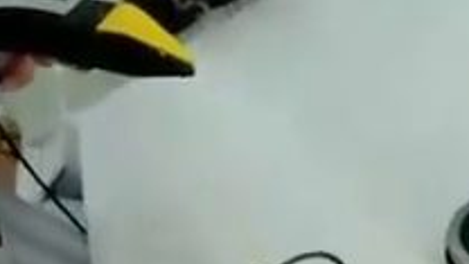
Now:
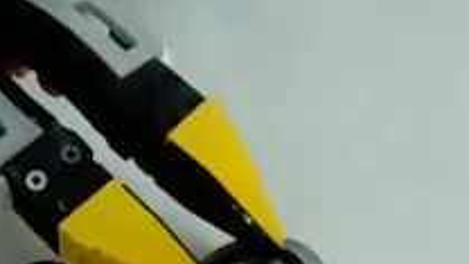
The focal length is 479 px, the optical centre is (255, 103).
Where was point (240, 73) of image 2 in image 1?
[411, 61]
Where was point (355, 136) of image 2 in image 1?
out of view
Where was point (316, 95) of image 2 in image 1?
out of view
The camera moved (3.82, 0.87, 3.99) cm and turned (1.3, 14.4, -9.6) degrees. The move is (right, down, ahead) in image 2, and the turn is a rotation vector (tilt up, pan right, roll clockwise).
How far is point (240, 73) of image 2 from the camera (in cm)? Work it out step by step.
Match in image 1: (411, 61)
Lens distortion: too large to triangulate
Depth ≈ 29.7 cm
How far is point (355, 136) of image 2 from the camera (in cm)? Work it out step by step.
Match in image 1: out of view, so can't triangulate
Depth ≈ 21.9 cm
